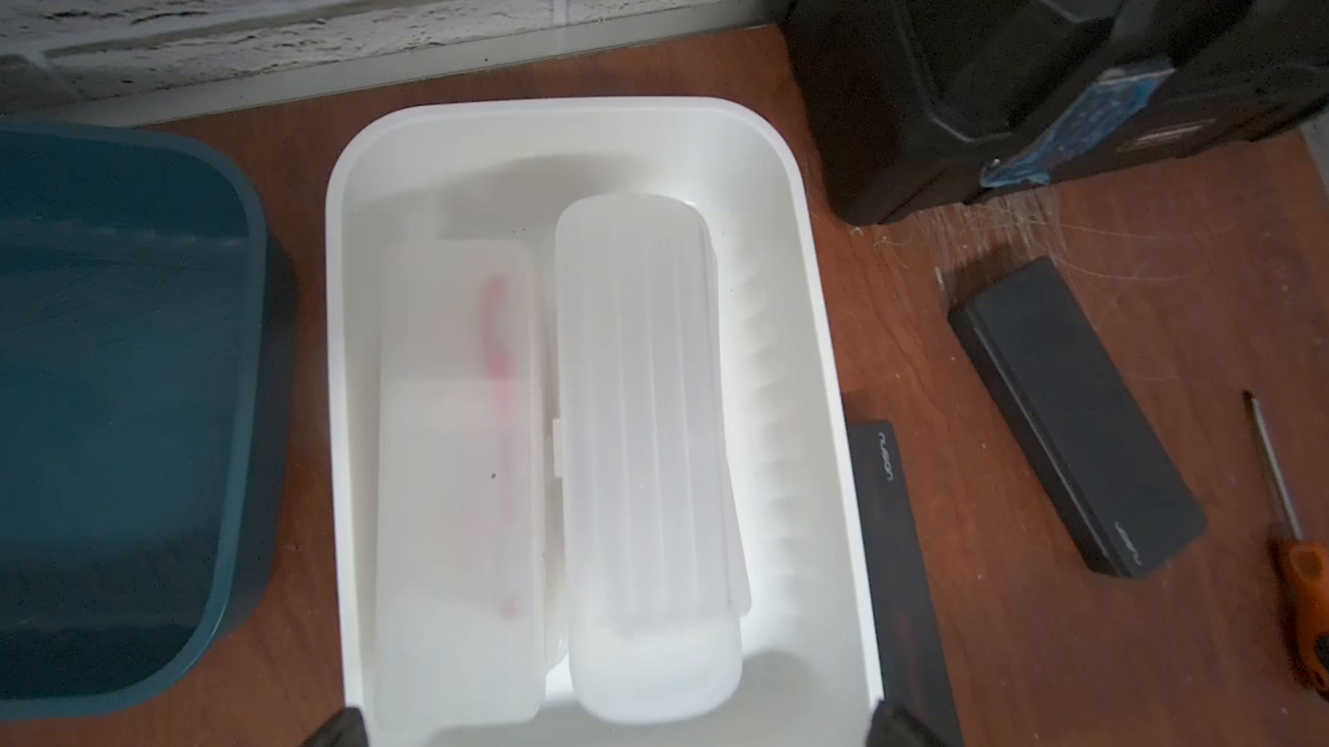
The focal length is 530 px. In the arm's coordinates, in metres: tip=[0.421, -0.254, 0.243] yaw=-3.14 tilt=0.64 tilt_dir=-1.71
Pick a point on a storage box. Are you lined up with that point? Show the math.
Storage box: at (812, 394)
Where the gripper would land if it went straight down: (590, 597)
Offset right in the image ≈ 0.118 m
Offset up in the image ≈ 0.093 m
Image right, in the arm's axes = (cos(yaw), sin(yaw)) = (cos(-3.14), sin(-3.14)) = (-1.000, -0.002)
Image up, in the arm's axes = (-sin(yaw), cos(yaw)) = (0.002, -1.000)
Move = offset right × image right + offset up × image up = 0.118 × (-1.000, -0.002) + 0.093 × (0.002, -1.000) = (-0.118, -0.093) m
Goal = tip + move = (0.421, -0.254) + (-0.118, -0.093) = (0.303, -0.347) m
Distance to move = √((-0.118)² + (-0.093)²) = 0.150 m
Lined up (within 0.02 m)? 0.150 ≥ 0.02, so no
